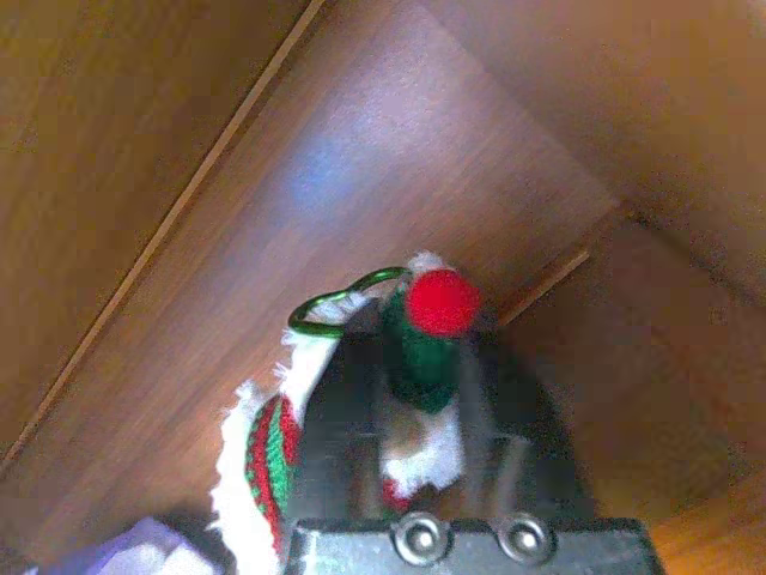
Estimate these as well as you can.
Teleop here, how wide is the red pompom seen at (443, 302) so I can set the jaws? Report lengths in centimetres. Tell me briefly.
The width across the red pompom seen at (443, 302) works out to 1.5 cm.
